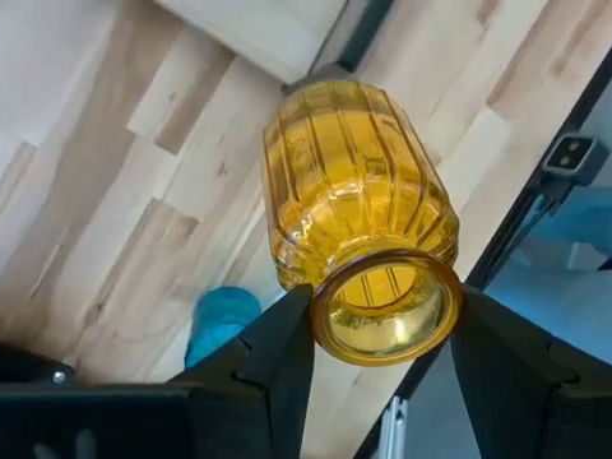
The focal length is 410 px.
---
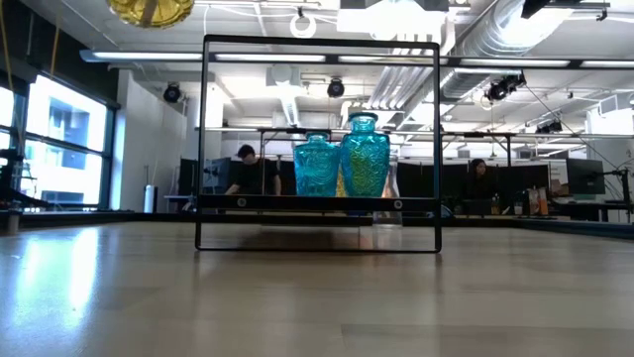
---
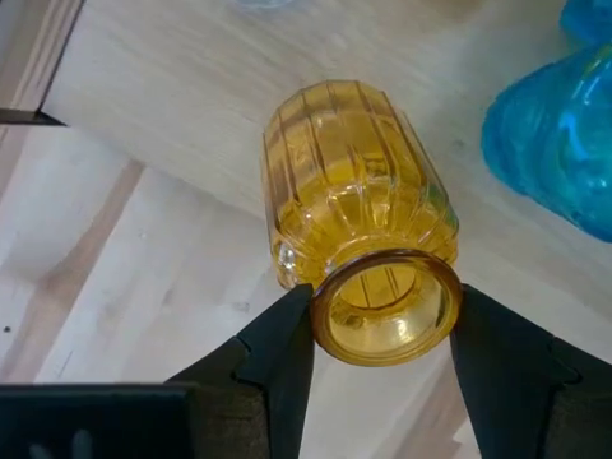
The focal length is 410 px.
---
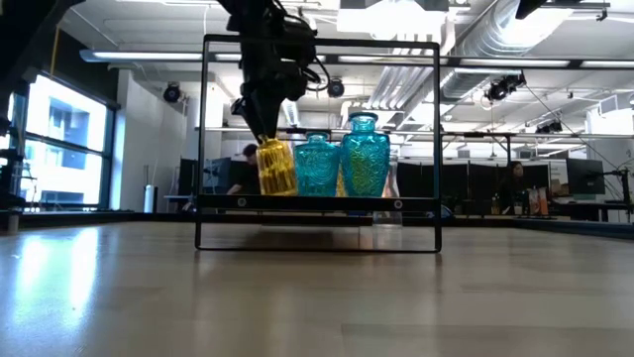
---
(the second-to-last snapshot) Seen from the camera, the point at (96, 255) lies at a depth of 0.254 meters.
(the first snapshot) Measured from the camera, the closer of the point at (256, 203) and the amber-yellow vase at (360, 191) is the amber-yellow vase at (360, 191).
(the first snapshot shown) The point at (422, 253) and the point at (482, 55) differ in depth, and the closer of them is the point at (422, 253).
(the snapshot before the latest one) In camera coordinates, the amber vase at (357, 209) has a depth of 0.103 meters.
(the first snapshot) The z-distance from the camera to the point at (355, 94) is 0.148 meters.
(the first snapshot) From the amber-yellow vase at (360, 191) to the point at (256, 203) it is 0.285 meters.
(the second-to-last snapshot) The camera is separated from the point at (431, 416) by 0.283 meters.
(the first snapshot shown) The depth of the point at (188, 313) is 0.395 meters.
